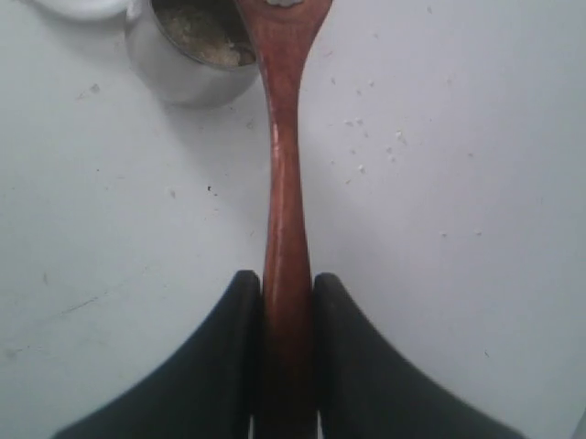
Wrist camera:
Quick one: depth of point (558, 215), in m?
0.419 meters
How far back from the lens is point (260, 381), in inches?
4.1 inches
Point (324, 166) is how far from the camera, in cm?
32.3 centimeters
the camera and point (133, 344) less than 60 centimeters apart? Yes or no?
yes
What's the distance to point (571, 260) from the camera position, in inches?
16.5 inches
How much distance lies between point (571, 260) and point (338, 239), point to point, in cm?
24.7 centimeters
